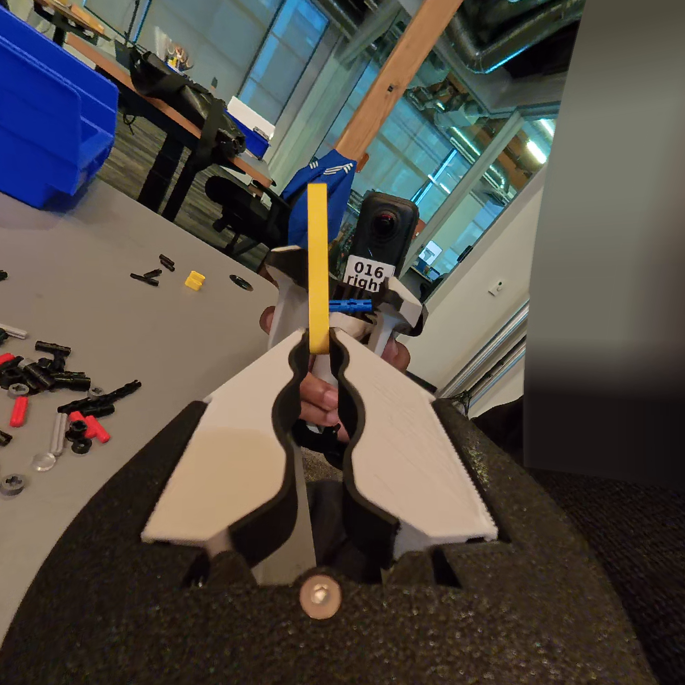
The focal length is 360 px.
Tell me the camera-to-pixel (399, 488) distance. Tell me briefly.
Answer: Estimated at 0.071 meters.
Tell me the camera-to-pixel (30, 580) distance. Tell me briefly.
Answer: Estimated at 0.112 meters.
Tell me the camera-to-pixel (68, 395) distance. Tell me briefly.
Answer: Estimated at 0.179 meters.
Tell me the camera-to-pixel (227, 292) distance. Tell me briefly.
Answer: Estimated at 0.424 meters.
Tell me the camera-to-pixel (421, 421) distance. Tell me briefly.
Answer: Estimated at 0.089 meters.
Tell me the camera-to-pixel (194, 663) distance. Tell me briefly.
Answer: Estimated at 0.041 meters.
